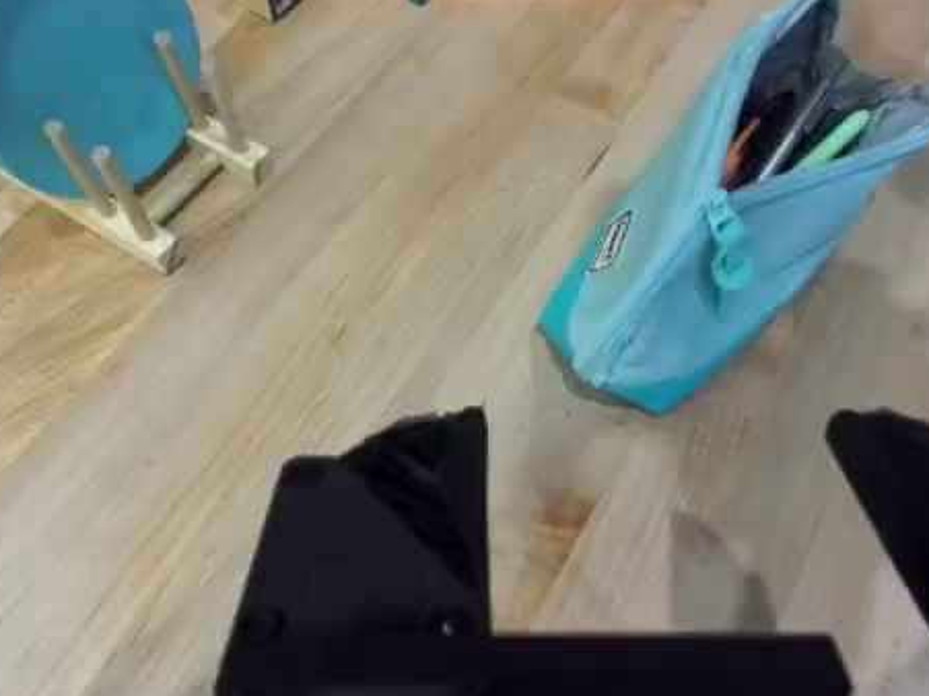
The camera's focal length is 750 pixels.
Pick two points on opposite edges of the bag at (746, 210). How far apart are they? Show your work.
Physical size: about 9.4 cm
Edge pixels: (669, 138), (813, 273)
Size in the image = sqrt((813 - 669)^2 + (273 - 138)^2) = 197 px
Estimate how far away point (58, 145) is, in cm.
31.9
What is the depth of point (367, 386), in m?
0.353
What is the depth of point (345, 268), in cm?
37.9
